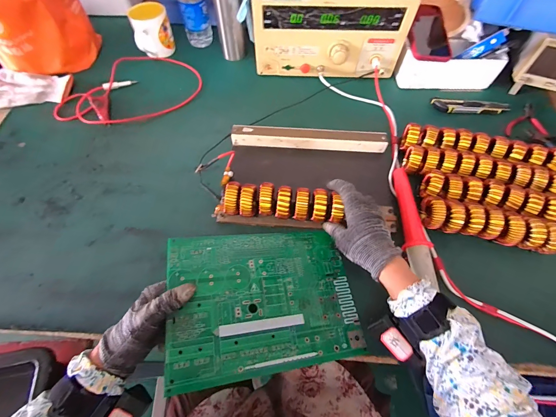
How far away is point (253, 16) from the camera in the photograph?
53.0cm

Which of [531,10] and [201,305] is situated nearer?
[201,305]

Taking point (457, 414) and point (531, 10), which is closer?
point (457, 414)

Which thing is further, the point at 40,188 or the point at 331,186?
the point at 40,188

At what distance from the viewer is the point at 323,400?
1.404 ft

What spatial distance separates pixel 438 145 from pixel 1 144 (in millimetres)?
846

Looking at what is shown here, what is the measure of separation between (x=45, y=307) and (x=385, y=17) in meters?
0.76

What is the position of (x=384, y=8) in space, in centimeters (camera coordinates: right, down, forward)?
(20.1, -38.0, 50.9)

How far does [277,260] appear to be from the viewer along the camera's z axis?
15.55 inches

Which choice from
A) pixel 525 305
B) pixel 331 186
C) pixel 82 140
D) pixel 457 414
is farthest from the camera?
pixel 82 140

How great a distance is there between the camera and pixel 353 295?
39.8cm

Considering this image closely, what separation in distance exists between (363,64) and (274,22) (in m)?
0.22

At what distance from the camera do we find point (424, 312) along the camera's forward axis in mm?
314

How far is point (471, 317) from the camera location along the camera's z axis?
1.053 ft

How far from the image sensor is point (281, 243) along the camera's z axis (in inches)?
16.16

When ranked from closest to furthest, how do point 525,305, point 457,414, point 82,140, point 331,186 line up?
1. point 457,414
2. point 331,186
3. point 525,305
4. point 82,140

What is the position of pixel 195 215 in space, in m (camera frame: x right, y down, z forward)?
(-0.141, 0.011, 0.461)

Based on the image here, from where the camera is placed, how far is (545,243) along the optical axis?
0.40 m

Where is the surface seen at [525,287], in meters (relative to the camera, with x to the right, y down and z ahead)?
(0.433, 0.138, 0.469)

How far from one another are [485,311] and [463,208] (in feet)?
0.50

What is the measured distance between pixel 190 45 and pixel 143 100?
0.22m

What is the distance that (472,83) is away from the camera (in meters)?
0.63

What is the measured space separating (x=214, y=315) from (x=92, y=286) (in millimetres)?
208
